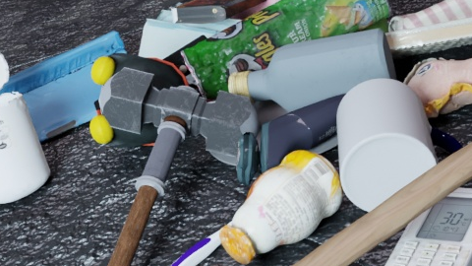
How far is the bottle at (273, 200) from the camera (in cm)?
73.8
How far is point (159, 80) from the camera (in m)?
0.906
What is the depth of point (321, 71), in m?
0.866
